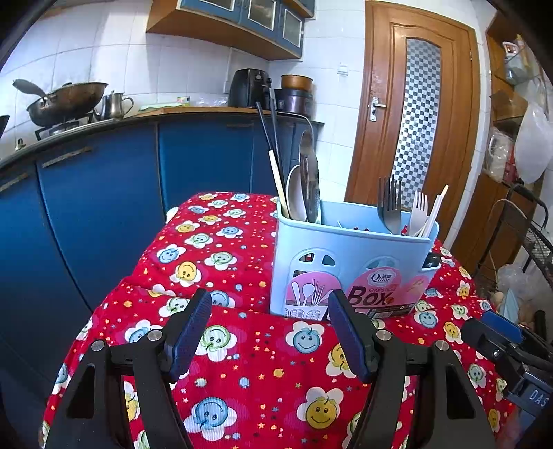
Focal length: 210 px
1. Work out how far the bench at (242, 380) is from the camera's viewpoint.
147 millimeters
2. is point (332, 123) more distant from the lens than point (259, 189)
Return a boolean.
true
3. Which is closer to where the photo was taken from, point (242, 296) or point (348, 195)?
point (242, 296)
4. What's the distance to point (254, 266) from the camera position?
279 millimeters
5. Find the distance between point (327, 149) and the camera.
1486 millimeters
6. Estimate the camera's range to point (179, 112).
523 millimeters
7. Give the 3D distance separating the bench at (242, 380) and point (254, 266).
154 millimeters
